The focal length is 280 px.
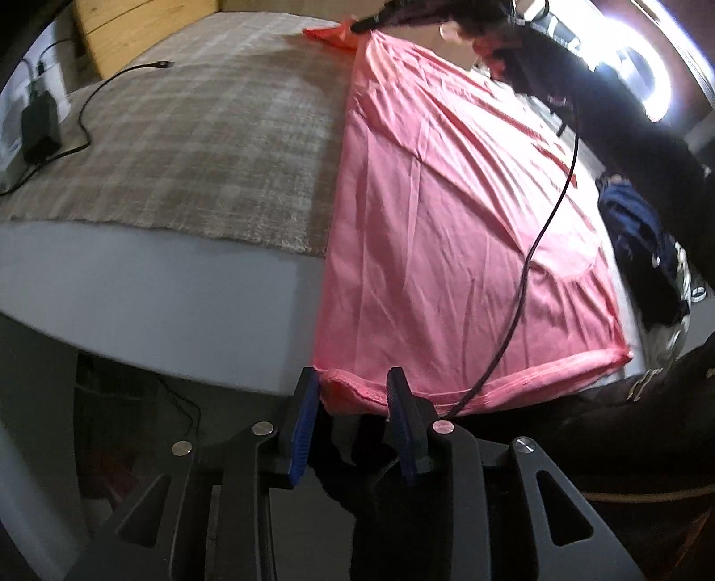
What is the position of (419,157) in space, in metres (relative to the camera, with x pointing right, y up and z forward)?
(0.052, 0.116, 0.197)

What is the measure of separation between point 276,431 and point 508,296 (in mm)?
173

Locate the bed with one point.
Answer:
[148, 286]

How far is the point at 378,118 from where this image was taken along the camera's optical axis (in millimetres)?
200

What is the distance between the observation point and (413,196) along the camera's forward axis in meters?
0.180

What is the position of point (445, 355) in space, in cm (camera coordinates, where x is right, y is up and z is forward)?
(5.1, -3.1, 14.8)

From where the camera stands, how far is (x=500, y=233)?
0.637 ft

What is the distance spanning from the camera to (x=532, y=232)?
21.0 cm

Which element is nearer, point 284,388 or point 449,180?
point 284,388

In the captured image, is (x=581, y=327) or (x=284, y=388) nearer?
(x=284, y=388)

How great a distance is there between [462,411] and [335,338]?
80 mm

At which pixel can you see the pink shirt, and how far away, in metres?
(452, 214), 0.185 metres

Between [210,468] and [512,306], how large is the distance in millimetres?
195

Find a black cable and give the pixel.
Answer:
(532,250)

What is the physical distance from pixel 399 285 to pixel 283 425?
0.335 feet

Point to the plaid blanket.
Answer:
(201, 148)

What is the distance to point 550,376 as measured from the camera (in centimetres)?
14.6

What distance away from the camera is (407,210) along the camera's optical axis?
17.4 centimetres

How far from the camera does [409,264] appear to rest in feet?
0.524

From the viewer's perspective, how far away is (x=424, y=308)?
0.153 metres

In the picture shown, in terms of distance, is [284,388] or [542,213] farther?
[542,213]
